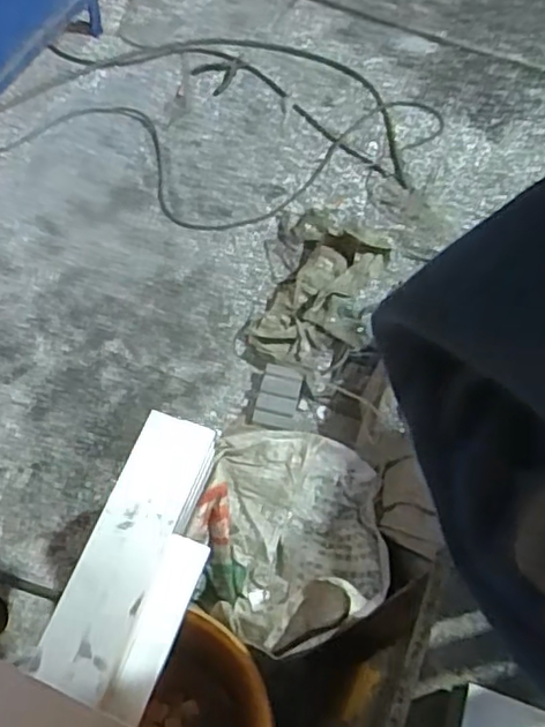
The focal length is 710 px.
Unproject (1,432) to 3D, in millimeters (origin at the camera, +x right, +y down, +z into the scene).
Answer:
(-493, 125, 1240)

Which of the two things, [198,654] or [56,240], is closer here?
[198,654]

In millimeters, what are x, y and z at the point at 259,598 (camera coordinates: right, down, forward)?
(-20, 320, 954)

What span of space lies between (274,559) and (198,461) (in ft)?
0.844

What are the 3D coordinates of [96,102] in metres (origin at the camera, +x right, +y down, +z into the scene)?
(-0.405, -0.597, 1.602)

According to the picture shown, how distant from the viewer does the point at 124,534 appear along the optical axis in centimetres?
74.6

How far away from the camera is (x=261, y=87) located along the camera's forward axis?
66.34 inches

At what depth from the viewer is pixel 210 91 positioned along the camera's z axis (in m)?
1.649

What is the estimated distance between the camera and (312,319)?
4.528 ft

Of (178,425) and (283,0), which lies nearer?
(178,425)

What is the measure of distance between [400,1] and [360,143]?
1.518ft

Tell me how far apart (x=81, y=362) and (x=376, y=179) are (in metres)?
0.750

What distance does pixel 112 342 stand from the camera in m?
1.349

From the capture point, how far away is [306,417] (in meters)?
1.311

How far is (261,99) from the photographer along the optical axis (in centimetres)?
166.5

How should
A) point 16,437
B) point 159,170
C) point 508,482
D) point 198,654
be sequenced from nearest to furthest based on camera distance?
point 508,482 < point 198,654 < point 16,437 < point 159,170

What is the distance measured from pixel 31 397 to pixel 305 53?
105.5 cm

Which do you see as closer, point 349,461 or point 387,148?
point 349,461

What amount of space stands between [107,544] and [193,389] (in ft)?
2.000

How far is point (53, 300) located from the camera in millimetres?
1383

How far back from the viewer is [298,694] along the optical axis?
3.566 feet

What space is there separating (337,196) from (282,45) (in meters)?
0.456

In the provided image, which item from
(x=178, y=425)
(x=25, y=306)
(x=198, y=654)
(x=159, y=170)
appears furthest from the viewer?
(x=159, y=170)
